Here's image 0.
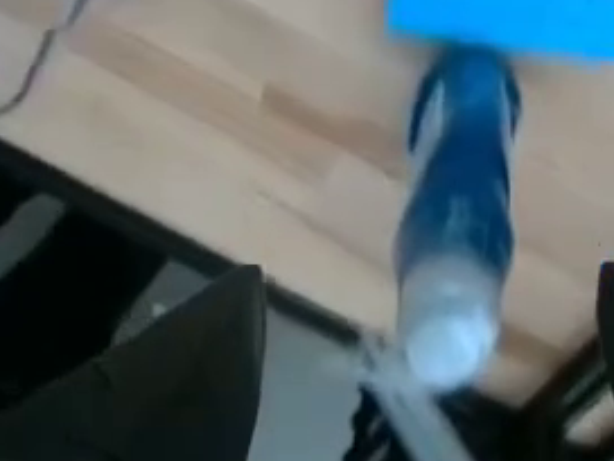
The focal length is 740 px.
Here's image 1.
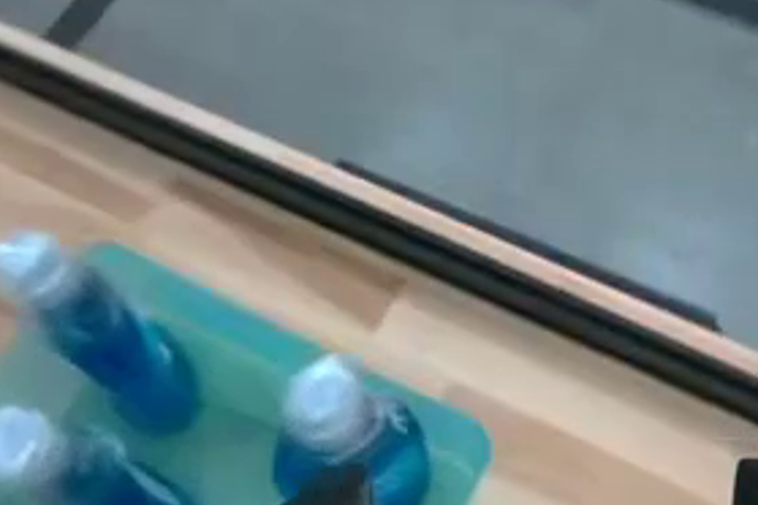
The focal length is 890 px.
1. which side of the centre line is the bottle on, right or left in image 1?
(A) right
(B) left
B
